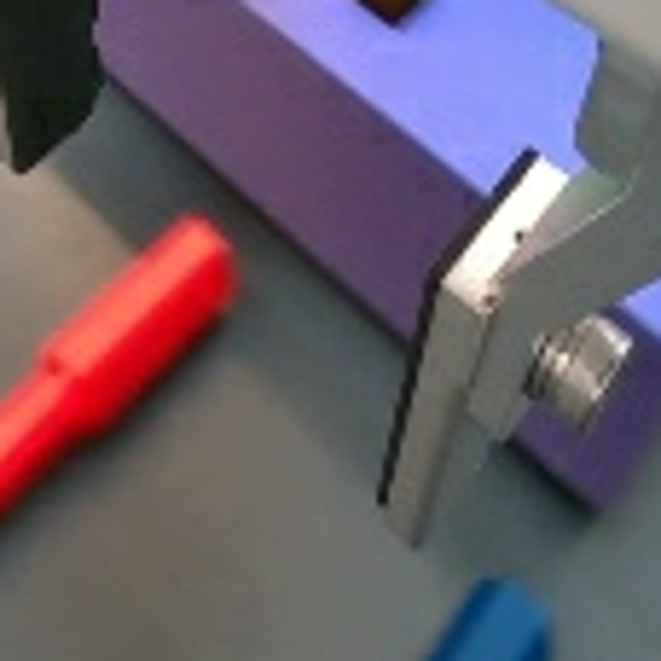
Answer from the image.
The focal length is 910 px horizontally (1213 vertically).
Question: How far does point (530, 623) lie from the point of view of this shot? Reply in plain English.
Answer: In this image, the depth of point (530, 623) is roughly 21.7cm.

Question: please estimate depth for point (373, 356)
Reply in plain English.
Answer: Along the camera's viewing axis, point (373, 356) is 27.4cm out.

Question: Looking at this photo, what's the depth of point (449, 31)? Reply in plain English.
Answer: The z-distance from the camera to point (449, 31) is 26.4cm.

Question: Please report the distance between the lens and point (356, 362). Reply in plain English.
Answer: Point (356, 362) is at a depth of 27.2cm.

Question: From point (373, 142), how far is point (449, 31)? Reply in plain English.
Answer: The real-world distance between point (373, 142) and point (449, 31) is approximately 3.4cm.

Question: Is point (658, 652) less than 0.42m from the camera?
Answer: Yes

